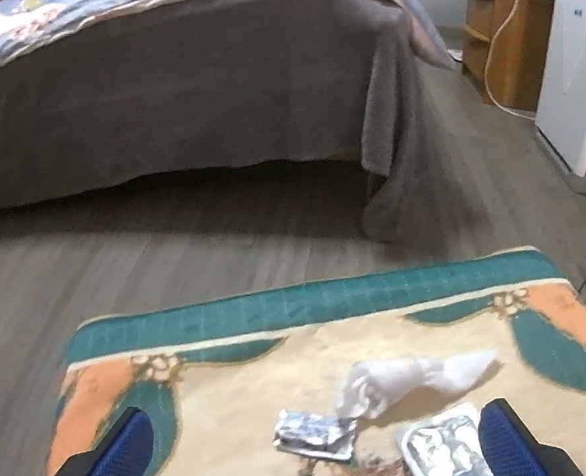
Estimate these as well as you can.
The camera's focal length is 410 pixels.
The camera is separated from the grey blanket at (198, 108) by 76.3 centimetres.
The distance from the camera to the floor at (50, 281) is 79.5 centimetres.
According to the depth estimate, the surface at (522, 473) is 7.1 centimetres from the camera.
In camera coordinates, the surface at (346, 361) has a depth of 32.3 centimetres.
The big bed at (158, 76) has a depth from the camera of 73.9 centimetres.
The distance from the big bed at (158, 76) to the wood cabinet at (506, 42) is 126.4 centimetres.
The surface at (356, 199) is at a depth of 92.7 centimetres.
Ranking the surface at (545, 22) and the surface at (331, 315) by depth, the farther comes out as the surface at (545, 22).
